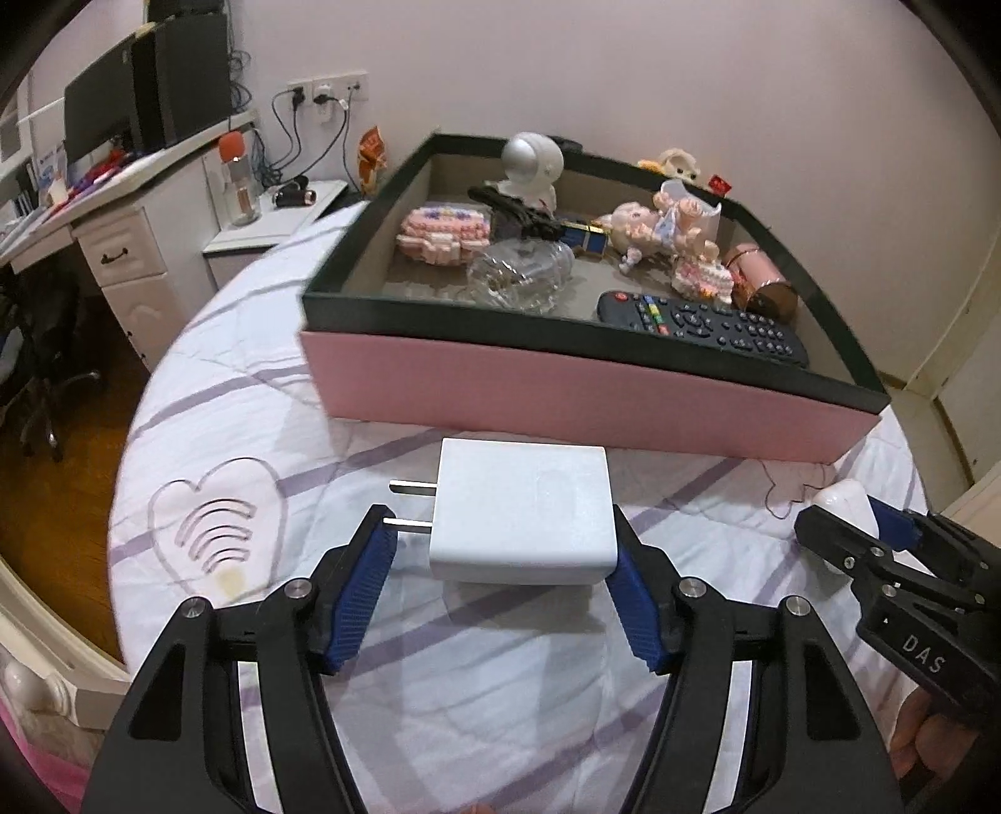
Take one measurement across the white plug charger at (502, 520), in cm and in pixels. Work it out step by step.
Real size: about 4.1 cm
Endpoints: (499, 584), (508, 441)
Apparent size = sqrt((508 - 499)^2 + (584 - 441)^2) = 143 px
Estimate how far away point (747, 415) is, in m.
0.135
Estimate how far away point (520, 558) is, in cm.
9.3
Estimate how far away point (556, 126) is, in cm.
85.5
